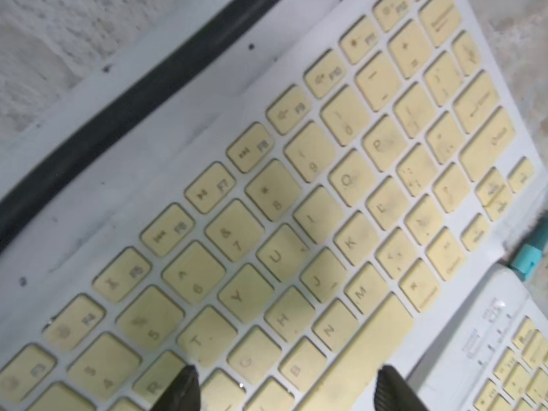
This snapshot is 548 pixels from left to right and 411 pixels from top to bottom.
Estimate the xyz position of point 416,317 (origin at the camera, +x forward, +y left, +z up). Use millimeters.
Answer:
(140, -61, -44)

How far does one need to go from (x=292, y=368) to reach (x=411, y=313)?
55 mm

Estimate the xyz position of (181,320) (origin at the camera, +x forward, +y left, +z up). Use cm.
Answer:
(10.8, 2.9, -3.4)

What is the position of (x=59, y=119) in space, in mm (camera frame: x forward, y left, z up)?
(91, 58, 22)

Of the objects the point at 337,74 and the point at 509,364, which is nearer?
the point at 337,74

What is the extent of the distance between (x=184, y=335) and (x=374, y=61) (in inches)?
4.34

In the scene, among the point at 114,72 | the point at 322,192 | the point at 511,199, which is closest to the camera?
the point at 114,72

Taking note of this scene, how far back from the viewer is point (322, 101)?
0.113 metres

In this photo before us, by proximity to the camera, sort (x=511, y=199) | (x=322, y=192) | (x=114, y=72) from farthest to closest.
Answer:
(x=511, y=199), (x=322, y=192), (x=114, y=72)

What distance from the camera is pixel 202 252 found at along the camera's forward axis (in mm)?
107

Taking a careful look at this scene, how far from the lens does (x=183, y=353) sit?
0.111 m

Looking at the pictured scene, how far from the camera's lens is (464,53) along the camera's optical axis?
0.423ft

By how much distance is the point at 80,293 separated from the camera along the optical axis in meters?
0.099

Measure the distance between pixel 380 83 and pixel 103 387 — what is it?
5.18 inches

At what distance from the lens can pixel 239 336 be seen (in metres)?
0.116

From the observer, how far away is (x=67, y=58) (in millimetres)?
89

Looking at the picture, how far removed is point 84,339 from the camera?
10.1cm

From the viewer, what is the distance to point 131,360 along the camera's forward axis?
0.105 metres

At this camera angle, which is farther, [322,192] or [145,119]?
[322,192]

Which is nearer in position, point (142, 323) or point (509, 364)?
point (142, 323)

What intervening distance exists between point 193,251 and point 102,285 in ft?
0.088

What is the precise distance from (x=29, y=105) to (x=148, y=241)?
0.046 meters

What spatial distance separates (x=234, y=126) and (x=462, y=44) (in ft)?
0.327
